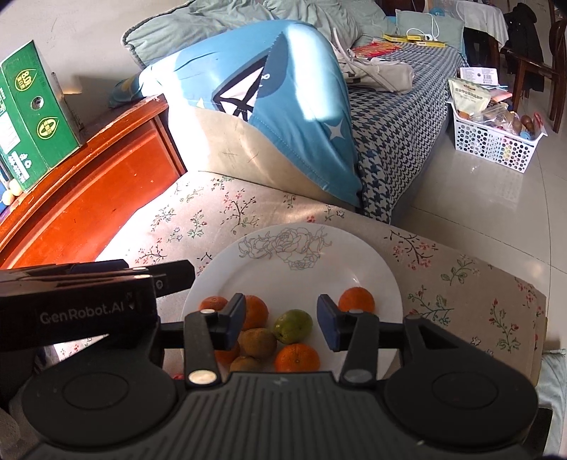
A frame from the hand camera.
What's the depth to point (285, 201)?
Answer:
32.8 centimetres
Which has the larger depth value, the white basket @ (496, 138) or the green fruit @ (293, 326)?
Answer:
the white basket
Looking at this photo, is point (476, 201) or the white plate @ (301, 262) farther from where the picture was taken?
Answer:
point (476, 201)
